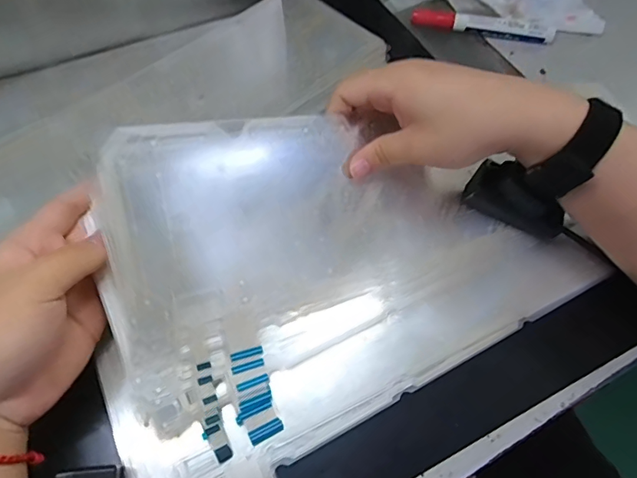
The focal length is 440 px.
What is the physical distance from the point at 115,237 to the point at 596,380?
0.324m

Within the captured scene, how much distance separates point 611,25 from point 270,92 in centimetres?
59.6

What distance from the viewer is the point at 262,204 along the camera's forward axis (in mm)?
299

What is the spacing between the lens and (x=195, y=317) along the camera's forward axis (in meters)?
0.276

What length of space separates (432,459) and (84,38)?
448 mm

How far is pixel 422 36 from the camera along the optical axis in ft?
1.498

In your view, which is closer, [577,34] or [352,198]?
[352,198]

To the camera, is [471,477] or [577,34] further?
[577,34]

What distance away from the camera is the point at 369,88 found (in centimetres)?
29.6

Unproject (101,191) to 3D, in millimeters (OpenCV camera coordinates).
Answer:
(-125, -27, 256)

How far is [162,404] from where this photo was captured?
259 mm

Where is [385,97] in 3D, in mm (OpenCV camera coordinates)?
(44, -92, 292)

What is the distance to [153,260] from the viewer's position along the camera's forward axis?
26.9 cm

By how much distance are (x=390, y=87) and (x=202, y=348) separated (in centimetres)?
20.4

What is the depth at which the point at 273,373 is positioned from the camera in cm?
28.4

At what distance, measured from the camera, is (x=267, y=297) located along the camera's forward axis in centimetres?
29.6

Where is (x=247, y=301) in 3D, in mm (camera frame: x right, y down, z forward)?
(-46, 41, 289)

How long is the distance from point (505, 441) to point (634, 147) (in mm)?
194

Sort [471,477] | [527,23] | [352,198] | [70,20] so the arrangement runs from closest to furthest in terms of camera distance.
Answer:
[471,477]
[352,198]
[70,20]
[527,23]

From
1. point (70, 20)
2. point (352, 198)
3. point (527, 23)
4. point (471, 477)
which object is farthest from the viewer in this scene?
point (527, 23)

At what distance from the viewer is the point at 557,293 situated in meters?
0.326

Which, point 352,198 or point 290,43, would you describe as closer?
point 352,198
